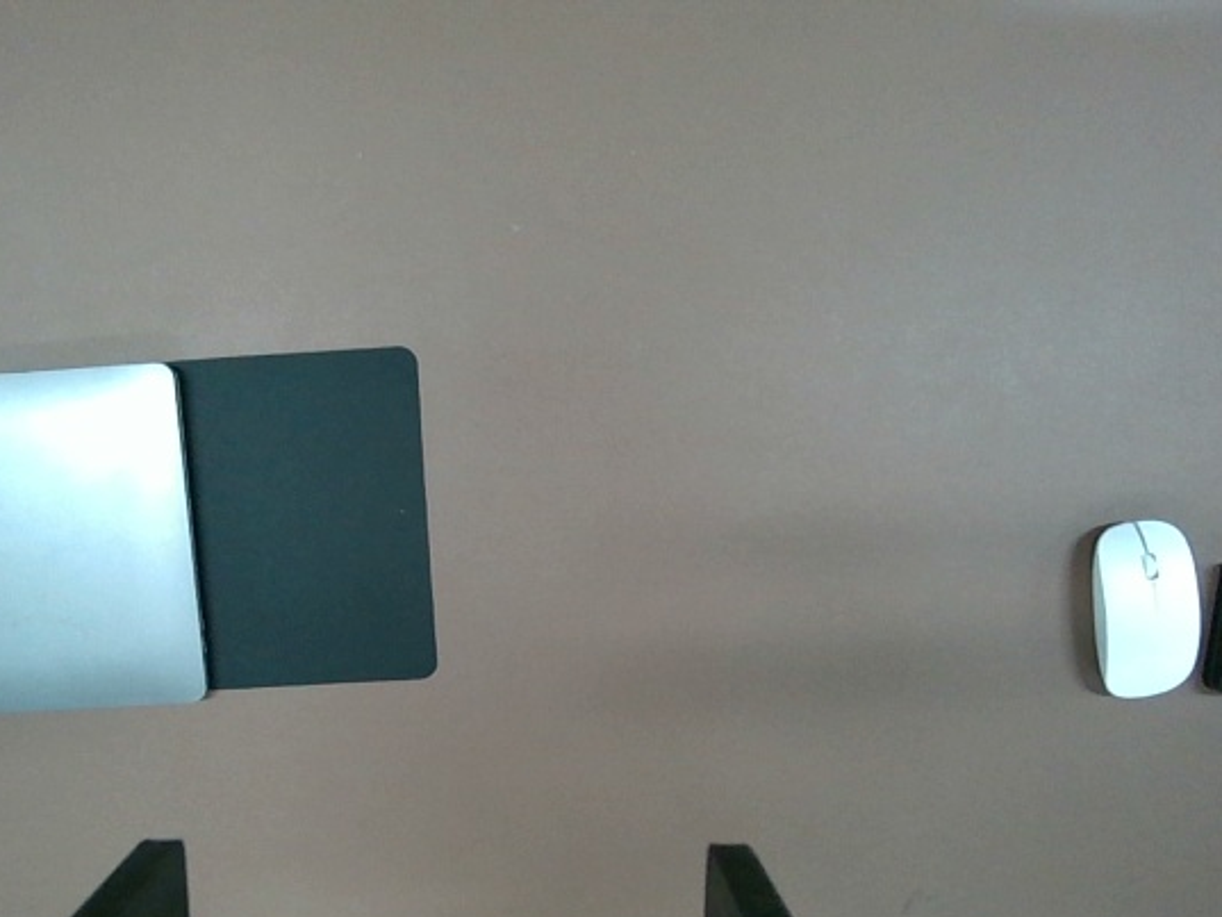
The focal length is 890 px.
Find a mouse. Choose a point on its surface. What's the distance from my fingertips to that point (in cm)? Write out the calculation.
Where the fingertips would meet: pixel (445, 889), depth ≈ 16.4 cm
Mouse: pixel (1143, 574), depth ≈ 53.7 cm
Forward = object depth − fingertip depth = 53.7 − 16.4 = 37.3 cm
Right of the fingertips ≈ 40.5 cm
Down from the fingertips ≈ -5.1 cm
Total distance = √(forward² + right² + down²) = √(37.3² + 40.5² + (-5.1)²) = 55.3 cm
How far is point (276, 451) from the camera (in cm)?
54.5
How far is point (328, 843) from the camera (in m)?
0.579
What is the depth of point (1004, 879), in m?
0.583
